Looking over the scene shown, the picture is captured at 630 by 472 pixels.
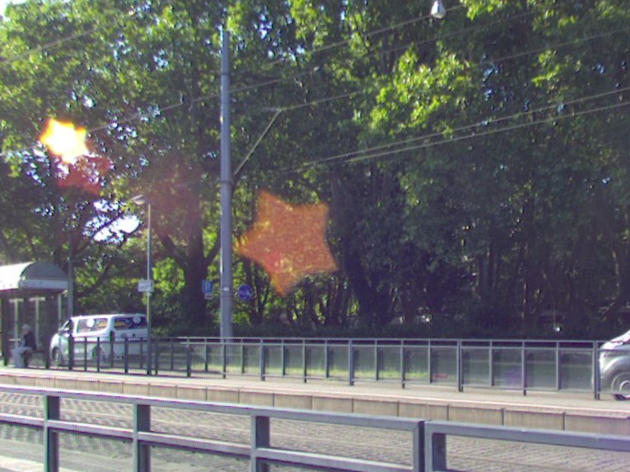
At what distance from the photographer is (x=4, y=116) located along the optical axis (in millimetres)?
38508

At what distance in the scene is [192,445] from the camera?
38.0 feet

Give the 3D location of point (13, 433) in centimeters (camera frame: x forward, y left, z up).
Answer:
(1357, 448, -288)

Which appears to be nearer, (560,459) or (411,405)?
(560,459)

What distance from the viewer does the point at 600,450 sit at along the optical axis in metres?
10.6

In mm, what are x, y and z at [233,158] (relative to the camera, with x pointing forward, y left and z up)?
(36213, 3178, 2945)

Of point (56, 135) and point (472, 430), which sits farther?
point (56, 135)

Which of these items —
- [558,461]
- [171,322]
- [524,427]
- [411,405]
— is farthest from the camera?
[171,322]

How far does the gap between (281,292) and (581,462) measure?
57208 millimetres

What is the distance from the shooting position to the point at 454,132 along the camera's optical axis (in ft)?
88.7

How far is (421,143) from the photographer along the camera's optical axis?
27425 mm

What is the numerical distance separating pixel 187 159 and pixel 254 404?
823 inches

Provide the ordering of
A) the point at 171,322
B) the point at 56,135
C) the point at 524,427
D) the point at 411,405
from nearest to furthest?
the point at 524,427 → the point at 411,405 → the point at 56,135 → the point at 171,322

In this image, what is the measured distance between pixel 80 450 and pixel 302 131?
24371mm

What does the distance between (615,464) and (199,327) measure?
39.3m

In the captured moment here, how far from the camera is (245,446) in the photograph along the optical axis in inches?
442

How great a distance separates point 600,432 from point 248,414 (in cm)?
671

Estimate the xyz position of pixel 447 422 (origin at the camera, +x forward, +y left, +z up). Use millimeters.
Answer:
(13123, -1996, -2714)

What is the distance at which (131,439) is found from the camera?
1256 cm

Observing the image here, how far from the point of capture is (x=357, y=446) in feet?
37.2

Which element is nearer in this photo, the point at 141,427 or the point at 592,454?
the point at 592,454

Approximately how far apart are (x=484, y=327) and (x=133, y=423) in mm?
24056

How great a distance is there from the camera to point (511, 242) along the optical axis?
154 ft
